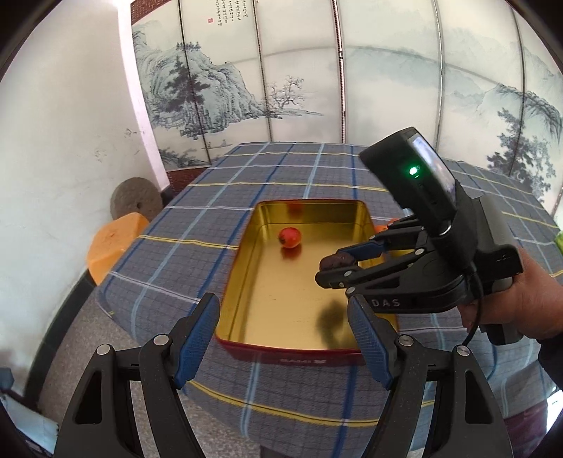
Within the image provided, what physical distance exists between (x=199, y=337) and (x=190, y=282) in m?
0.23

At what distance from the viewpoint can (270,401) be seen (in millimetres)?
179

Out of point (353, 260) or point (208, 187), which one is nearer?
point (353, 260)

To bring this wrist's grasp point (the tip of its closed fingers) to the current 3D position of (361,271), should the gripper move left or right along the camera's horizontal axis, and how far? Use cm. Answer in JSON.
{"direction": "right", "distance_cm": 6.3}

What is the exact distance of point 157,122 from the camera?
1290mm

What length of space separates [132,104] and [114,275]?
1642 millimetres

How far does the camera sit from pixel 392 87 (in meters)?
0.72

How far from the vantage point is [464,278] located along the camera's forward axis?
85mm

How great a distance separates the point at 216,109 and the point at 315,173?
1.07 meters

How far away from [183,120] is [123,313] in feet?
4.78

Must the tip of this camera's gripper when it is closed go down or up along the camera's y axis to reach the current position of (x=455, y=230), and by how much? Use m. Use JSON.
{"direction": "up", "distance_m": 0.039}

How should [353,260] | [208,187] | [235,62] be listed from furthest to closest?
[235,62], [208,187], [353,260]

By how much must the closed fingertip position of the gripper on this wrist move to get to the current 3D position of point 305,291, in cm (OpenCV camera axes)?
(3.0, 3.3, 14.0)

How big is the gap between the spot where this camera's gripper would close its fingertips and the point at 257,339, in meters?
0.13

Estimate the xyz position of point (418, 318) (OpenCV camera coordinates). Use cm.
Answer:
(16.7, 9.8, 21.4)

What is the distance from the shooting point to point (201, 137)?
1339mm

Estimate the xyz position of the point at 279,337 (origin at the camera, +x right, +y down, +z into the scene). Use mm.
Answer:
(-3, 111, 226)

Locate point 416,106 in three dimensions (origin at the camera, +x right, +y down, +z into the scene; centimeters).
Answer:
(63.4, -62.0, 73.6)

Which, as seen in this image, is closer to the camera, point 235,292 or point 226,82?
point 235,292

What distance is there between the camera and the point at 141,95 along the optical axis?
3.681ft

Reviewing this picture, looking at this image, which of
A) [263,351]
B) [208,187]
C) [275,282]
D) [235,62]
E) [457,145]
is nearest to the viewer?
[263,351]

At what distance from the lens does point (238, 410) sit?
6.85 inches

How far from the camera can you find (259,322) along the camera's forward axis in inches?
9.51

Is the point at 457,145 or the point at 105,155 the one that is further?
the point at 105,155

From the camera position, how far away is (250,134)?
4.133 feet

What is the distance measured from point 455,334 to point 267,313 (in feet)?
0.79

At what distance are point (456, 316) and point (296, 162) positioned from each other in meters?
0.53
